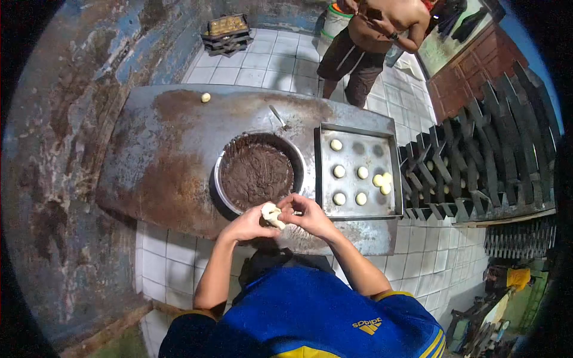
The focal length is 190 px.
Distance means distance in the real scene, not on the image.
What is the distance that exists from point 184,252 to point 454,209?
2.01 m

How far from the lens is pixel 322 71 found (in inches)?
47.24

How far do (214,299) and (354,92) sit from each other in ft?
4.56

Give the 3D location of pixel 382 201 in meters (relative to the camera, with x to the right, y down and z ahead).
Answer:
(0.493, 0.100, 0.860)

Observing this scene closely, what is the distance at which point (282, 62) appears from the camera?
6.264 feet

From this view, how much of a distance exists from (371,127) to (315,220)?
0.74m

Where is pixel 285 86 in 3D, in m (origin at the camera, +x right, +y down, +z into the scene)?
(-0.010, -1.045, 1.845)

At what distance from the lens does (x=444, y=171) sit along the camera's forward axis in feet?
2.30

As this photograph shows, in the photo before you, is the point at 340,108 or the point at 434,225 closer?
the point at 340,108

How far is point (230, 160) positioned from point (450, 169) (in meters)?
1.08

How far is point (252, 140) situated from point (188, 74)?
1697mm

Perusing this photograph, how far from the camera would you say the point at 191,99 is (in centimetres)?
87.4

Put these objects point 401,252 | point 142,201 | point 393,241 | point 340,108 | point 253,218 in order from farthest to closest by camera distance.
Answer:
1. point 401,252
2. point 340,108
3. point 393,241
4. point 142,201
5. point 253,218

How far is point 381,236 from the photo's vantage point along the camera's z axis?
82.1 centimetres

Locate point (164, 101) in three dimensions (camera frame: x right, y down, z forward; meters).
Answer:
(-0.709, -0.468, 0.841)

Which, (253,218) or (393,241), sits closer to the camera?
(253,218)

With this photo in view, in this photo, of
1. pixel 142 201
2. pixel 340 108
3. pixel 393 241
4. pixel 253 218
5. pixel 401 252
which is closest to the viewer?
pixel 253 218

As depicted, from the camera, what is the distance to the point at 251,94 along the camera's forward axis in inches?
36.63

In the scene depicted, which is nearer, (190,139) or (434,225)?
(190,139)

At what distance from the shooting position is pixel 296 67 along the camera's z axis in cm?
190.9

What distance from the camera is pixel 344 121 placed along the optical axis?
91.6 cm

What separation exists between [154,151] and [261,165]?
1.873ft

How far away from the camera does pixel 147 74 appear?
3.366 feet
